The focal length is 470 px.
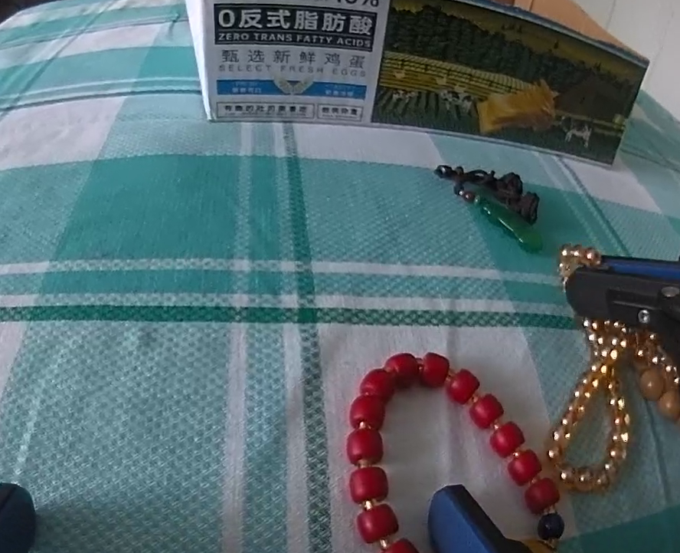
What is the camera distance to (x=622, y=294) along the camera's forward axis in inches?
5.70

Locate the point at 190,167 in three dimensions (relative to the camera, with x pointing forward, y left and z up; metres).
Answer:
(0.197, 0.063, 0.049)

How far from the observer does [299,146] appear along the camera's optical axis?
0.736 feet

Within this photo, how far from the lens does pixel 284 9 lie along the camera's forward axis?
197 millimetres

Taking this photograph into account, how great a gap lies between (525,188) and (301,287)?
0.15m

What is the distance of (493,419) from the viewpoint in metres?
0.13

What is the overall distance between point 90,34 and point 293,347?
37.9cm

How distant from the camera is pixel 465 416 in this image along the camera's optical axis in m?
0.13

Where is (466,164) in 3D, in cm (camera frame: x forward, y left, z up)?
(24.3, -6.9, 6.0)

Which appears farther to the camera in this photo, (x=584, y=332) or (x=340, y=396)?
(x=584, y=332)

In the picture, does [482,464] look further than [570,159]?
No

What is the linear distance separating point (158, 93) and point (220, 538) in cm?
24.4

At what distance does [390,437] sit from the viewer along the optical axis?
12.3 centimetres

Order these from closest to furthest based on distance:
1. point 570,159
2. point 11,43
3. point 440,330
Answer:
1. point 440,330
2. point 570,159
3. point 11,43

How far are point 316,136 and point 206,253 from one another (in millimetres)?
103

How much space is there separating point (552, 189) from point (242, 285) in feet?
0.62

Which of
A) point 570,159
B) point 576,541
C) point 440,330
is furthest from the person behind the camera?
point 570,159

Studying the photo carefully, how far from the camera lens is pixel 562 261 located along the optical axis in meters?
0.18

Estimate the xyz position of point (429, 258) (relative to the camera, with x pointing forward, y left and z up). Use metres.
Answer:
(0.180, -0.034, 0.008)

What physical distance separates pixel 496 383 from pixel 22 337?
152 mm

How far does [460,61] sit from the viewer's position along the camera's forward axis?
0.23 metres

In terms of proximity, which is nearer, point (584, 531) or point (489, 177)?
point (584, 531)

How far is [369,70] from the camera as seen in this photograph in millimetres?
228
